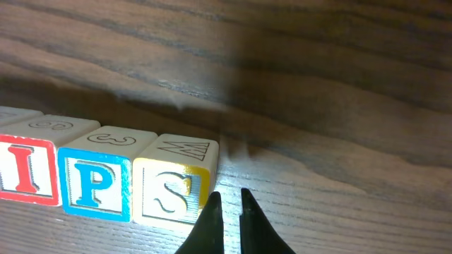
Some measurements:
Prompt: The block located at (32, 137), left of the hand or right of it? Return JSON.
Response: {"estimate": "left"}

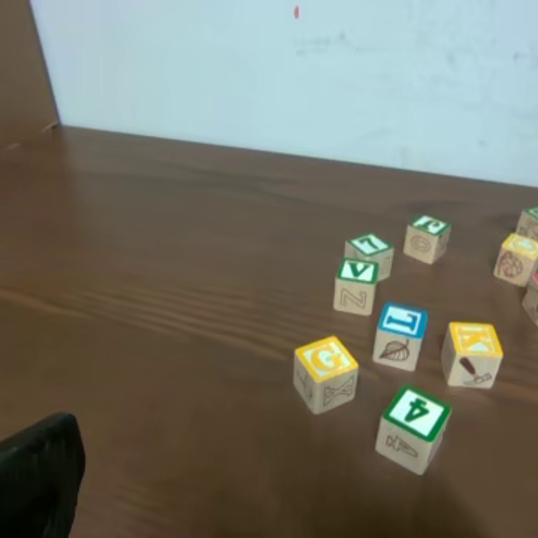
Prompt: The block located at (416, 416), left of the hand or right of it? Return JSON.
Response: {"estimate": "right"}

